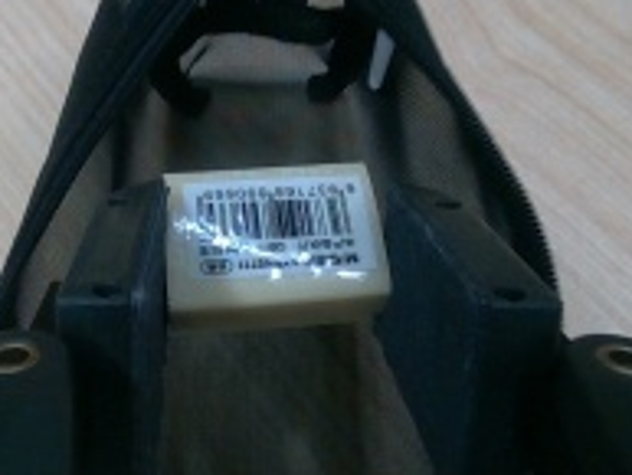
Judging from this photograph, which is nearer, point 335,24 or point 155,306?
point 155,306

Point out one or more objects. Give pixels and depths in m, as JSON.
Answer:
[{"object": "black pencil case", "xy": [270, 18], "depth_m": 0.188}]

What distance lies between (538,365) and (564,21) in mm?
189

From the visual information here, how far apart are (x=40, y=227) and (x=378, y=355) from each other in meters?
0.110

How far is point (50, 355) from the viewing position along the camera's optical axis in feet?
0.220

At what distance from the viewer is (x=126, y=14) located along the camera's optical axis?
144 millimetres

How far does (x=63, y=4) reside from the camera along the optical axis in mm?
223

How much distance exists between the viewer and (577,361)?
0.242ft

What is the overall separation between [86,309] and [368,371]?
12.6 centimetres

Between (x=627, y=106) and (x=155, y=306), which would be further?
(x=627, y=106)

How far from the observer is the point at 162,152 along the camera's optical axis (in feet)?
0.669

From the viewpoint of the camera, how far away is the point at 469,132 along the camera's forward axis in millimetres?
120

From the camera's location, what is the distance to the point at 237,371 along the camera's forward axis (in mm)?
182

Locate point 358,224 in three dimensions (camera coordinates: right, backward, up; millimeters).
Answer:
(5, -92, 2)

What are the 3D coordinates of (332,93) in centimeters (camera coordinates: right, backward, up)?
(0.4, -21.6, 4.3)

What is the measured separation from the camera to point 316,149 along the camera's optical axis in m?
0.210

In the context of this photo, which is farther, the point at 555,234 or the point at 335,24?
the point at 555,234
